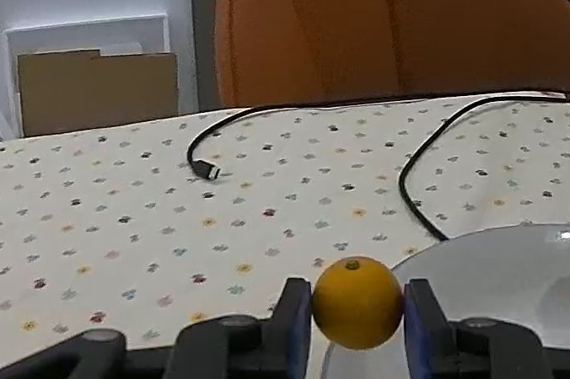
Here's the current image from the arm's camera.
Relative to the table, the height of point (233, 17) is 5.8 centimeters.
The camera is 21.1 centimeters above the table.
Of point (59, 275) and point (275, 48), point (275, 48) is higher.
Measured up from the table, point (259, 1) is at 6.6 centimeters.
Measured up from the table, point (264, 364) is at 13.2 centimeters.
